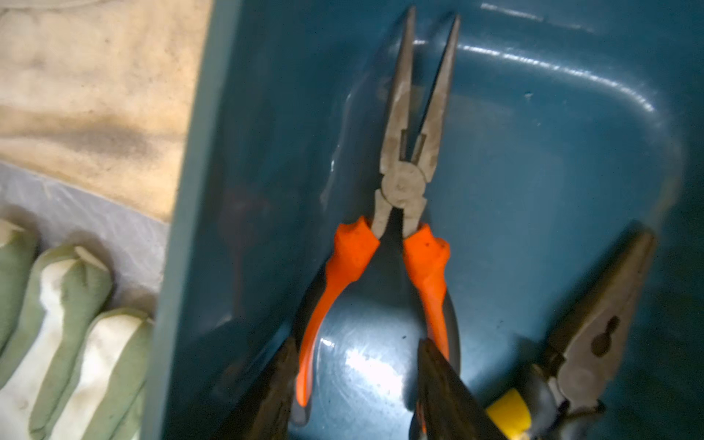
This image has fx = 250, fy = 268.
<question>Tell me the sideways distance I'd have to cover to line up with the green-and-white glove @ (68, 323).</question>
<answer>Something like 133 millimeters left.</answer>
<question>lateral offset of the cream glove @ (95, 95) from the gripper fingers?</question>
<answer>117 millimeters left or so.</answer>
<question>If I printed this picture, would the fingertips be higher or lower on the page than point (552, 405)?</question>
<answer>In the picture, the fingertips appear higher than point (552, 405).</answer>
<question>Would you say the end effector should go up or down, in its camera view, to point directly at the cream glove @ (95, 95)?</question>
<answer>Direction: up.</answer>
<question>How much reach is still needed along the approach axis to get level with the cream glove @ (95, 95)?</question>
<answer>The cream glove @ (95, 95) is 59 millimeters ahead.</answer>
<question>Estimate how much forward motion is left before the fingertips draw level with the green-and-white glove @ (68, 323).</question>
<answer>18 millimeters in the pointing direction.</answer>
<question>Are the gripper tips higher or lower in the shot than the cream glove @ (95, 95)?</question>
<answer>The gripper tips are lower in the shot.</answer>
